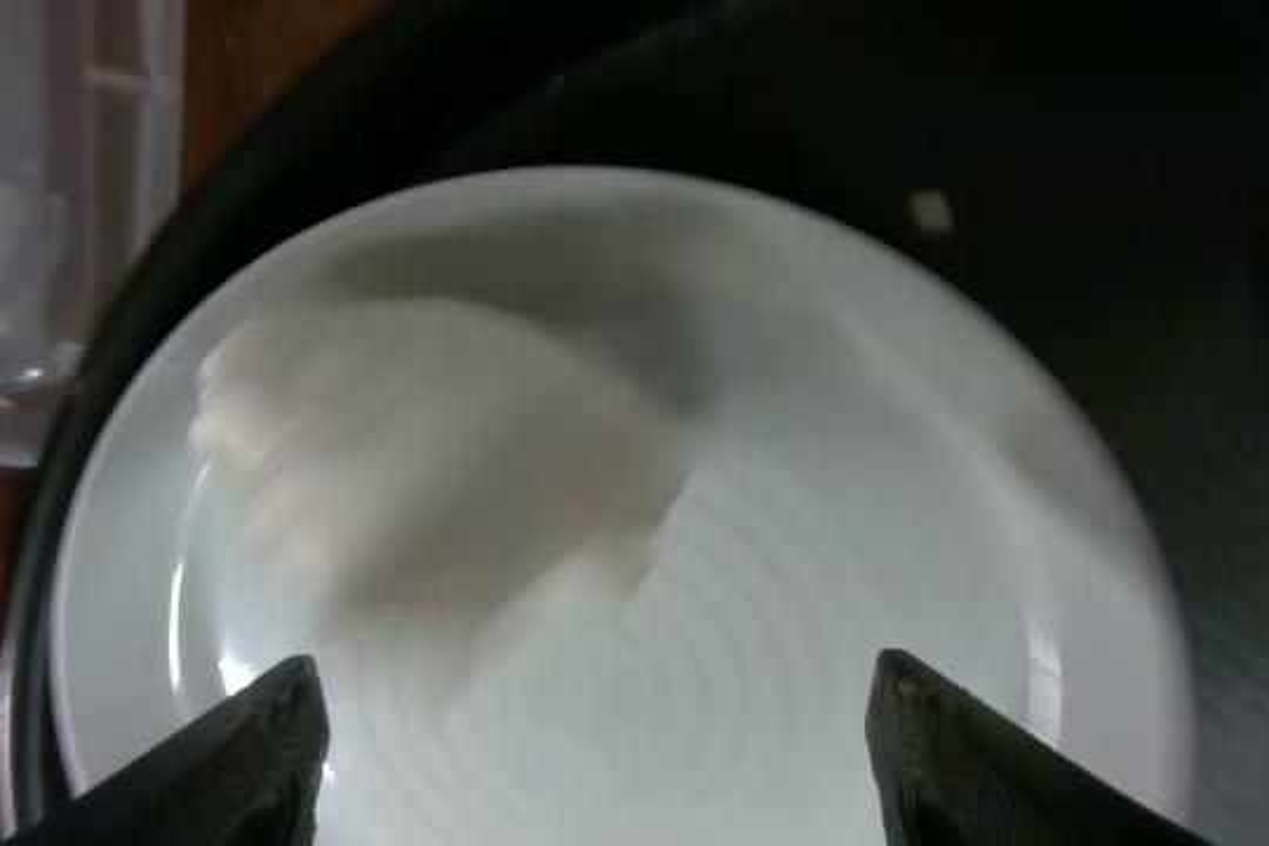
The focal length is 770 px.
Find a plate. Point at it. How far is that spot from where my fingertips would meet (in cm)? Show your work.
Where the fingertips would meet: at (595, 695), depth ≈ 9.5 cm
Plate: at (908, 515), depth ≈ 13.0 cm
Ahead = object depth − fingertip depth = 13.0 − 9.5 = 3.5 cm
Right of the fingertips ≈ 5.3 cm
Down from the fingertips ≈ -1.8 cm
Total distance = √(ahead² + right² + down²) = √(3.5² + 5.3² + (-1.8)²) = 6.6 cm
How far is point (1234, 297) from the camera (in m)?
0.121
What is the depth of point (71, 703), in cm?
13.6
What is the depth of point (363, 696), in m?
0.154
